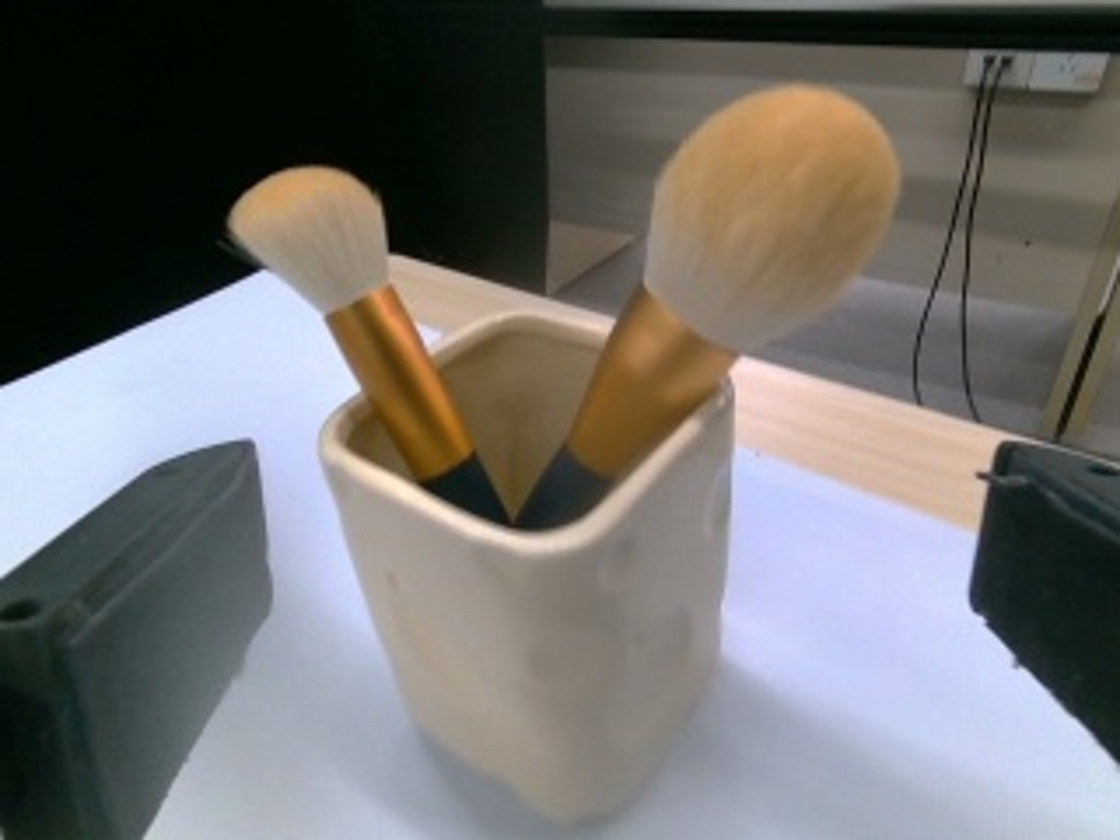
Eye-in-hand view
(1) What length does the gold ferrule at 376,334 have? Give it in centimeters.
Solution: 4.5 centimeters
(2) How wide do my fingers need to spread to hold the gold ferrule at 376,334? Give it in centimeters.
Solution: 1.7 centimeters
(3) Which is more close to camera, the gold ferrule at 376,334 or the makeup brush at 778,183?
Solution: the makeup brush
